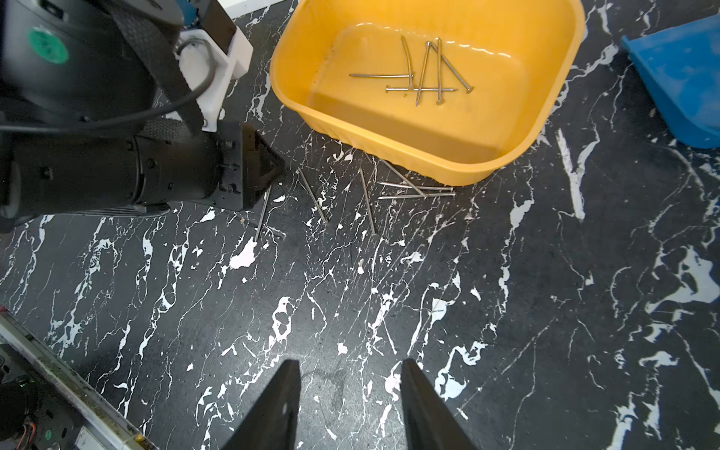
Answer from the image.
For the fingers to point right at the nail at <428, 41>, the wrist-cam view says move up.
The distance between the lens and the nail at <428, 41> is 0.278 metres.
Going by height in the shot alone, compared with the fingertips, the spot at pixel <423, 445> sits lower.
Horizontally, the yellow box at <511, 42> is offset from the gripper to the right.
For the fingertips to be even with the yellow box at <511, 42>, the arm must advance 0.229 metres.
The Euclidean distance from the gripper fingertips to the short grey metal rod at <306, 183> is 0.225 metres.
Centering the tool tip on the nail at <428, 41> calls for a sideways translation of 0.084 metres right.
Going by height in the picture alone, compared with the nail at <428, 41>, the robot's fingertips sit lower.
